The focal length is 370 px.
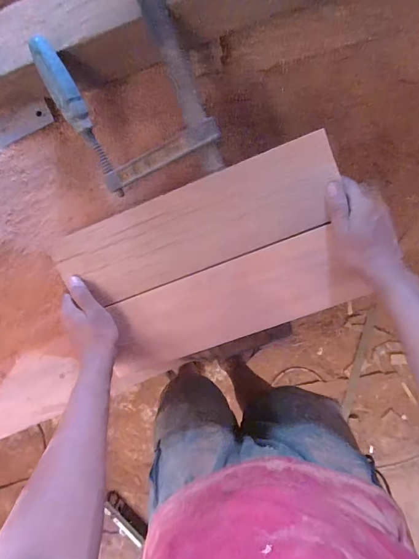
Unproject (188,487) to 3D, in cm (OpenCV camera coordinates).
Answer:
(-2.7, 27.4, 48.8)

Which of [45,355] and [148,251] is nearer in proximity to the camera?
[148,251]

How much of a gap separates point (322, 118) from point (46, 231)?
2.173 ft

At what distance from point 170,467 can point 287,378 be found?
0.913m

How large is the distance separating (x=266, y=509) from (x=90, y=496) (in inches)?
6.63

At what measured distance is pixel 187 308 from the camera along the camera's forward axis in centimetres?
54.7

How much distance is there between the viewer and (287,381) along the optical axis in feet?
4.557

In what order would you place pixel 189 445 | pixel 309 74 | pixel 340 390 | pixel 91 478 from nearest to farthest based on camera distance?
pixel 91 478 < pixel 189 445 < pixel 309 74 < pixel 340 390

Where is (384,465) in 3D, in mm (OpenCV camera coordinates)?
(655, 699, 1388)

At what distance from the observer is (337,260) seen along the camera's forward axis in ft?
1.568

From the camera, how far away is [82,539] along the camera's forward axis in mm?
328

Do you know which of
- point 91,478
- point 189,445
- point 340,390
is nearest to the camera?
point 91,478

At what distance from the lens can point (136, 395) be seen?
1.478m

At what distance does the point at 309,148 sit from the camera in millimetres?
460

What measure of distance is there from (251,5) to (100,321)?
53.2cm

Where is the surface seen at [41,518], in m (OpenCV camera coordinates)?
(-0.149, 0.212, 0.329)

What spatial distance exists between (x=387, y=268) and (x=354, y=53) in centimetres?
58.0

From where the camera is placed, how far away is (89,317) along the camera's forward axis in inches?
19.34

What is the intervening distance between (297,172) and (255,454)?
0.385 meters

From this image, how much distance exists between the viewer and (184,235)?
51.8 cm

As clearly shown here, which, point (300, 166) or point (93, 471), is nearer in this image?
point (93, 471)

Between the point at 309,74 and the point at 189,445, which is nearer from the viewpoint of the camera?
the point at 189,445

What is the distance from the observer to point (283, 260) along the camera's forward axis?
515 millimetres
